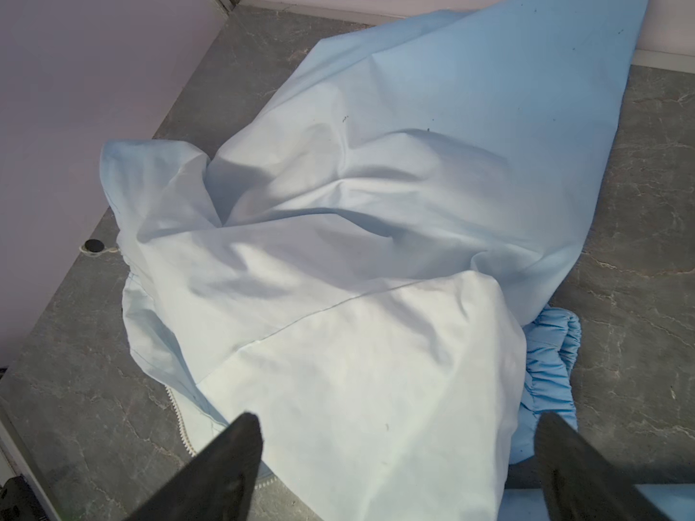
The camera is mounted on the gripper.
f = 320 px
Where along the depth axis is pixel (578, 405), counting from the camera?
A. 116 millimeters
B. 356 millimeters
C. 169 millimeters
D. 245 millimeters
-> D.
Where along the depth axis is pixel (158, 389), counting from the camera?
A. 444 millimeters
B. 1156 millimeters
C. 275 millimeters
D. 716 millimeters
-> A.
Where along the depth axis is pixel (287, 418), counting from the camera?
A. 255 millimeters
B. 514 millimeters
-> A.
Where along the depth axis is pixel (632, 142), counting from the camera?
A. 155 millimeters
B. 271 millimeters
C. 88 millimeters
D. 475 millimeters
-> B.
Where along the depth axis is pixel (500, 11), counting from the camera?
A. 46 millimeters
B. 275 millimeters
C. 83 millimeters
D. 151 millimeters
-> B.
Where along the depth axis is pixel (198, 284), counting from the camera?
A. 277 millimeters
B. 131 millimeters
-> A.
